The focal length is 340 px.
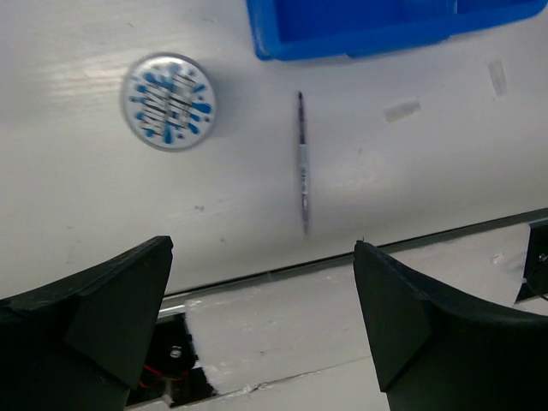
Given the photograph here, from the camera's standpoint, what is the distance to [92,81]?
10.54 inches

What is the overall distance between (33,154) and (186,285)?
0.180 meters

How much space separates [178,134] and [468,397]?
0.694 ft

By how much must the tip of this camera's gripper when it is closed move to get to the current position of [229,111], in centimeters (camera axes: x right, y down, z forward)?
(-3.3, -10.1, 14.5)

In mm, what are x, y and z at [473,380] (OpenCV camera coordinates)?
(37, 32, 62)

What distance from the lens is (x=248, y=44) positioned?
0.914 ft

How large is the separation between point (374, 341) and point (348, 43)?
0.179 metres

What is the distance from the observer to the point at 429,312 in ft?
0.248

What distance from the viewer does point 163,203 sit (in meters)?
0.312

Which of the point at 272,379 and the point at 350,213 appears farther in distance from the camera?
the point at 272,379

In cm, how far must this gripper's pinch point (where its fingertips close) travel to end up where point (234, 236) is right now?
19.0

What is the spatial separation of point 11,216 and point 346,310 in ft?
1.136

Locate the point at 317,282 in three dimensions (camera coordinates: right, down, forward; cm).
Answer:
(4.7, 8.0, 36.6)

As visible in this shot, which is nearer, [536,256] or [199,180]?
[199,180]

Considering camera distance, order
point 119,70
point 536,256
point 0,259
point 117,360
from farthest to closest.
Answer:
point 536,256 > point 0,259 > point 119,70 > point 117,360

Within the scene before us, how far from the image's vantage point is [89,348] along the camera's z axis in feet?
0.281

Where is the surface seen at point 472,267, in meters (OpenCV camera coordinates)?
(0.237, 0.071, 0.399)

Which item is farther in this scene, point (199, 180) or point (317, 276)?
point (317, 276)

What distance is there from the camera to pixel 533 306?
0.453m

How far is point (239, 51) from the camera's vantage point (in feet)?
0.916

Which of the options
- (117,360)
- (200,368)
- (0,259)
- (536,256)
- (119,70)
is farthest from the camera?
(536,256)

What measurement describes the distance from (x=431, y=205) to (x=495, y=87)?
131mm

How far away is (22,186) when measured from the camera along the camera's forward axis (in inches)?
11.24

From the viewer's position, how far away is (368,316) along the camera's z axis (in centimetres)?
12.3

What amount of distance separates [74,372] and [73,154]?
25.3cm

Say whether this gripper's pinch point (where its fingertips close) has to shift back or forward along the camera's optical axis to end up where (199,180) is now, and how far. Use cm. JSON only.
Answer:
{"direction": "forward", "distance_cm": 16.1}

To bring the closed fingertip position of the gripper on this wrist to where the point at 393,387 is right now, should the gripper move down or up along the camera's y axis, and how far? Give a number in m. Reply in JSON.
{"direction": "down", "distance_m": 0.036}
